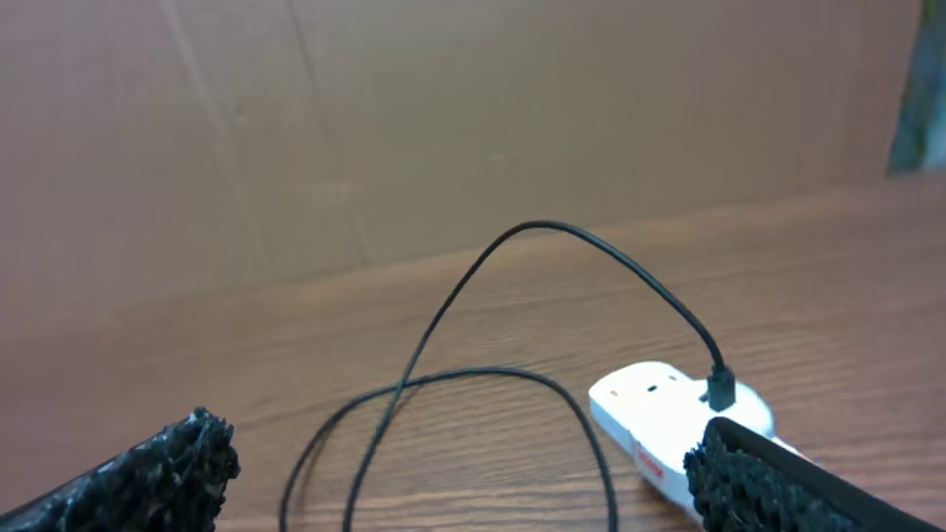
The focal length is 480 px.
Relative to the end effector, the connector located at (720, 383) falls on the right.
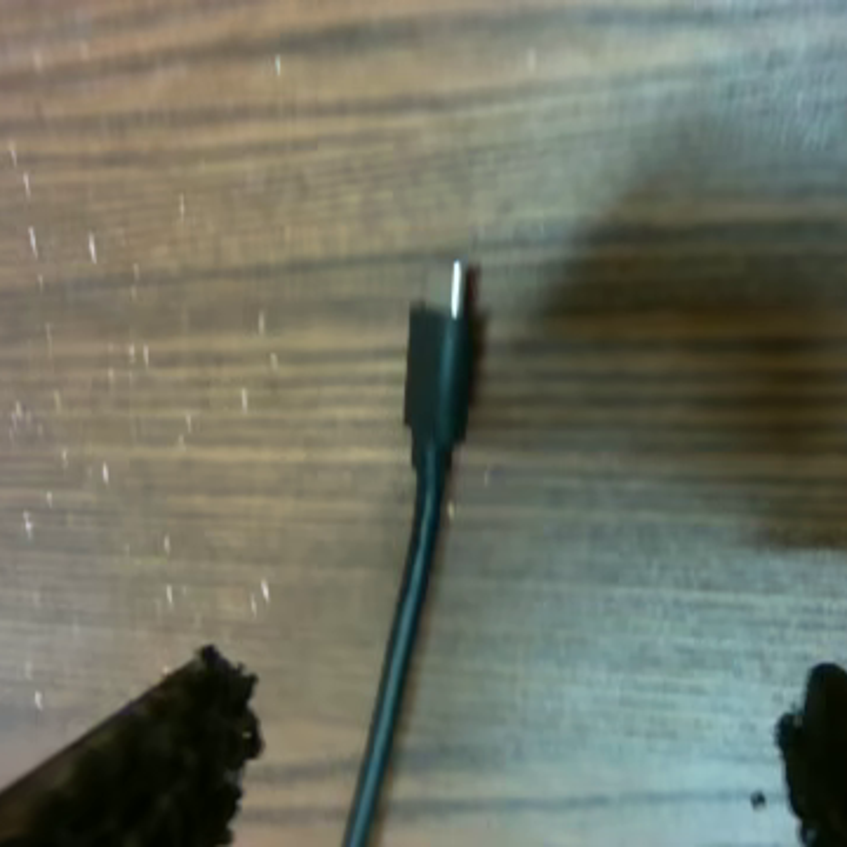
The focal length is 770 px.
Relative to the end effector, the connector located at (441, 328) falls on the left.
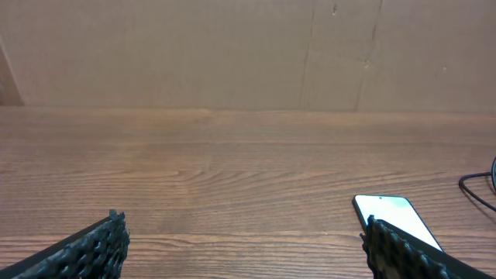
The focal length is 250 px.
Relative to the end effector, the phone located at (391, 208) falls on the right.
